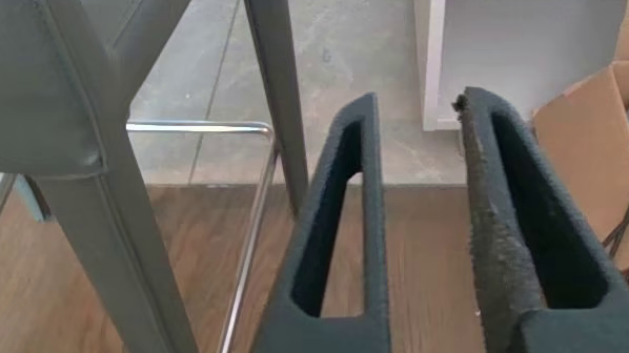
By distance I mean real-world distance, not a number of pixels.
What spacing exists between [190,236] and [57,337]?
0.206 m

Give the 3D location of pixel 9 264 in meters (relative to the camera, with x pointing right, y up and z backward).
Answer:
(-0.409, -0.117, -0.961)

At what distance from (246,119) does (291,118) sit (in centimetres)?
28.7

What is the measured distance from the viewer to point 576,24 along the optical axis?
1040mm

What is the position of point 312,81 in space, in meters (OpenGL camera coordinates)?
(0.000, 0.167, -1.178)

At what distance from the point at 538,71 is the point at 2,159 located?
81.7cm

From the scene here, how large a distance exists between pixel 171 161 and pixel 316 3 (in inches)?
18.60

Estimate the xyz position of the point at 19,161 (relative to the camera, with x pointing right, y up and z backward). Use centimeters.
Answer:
(-13.5, 0.8, -32.5)

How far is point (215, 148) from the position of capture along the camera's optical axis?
3.553 ft

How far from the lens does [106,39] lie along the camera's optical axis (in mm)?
330

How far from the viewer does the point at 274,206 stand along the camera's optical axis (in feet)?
3.251

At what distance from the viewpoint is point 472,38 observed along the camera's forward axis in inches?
40.86

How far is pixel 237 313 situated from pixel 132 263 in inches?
19.20

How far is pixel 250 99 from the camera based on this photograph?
1.157 m

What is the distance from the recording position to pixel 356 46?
4.042ft

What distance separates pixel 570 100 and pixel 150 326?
62.4cm

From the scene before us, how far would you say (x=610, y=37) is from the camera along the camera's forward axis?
3.348 ft

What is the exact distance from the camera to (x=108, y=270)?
390 millimetres
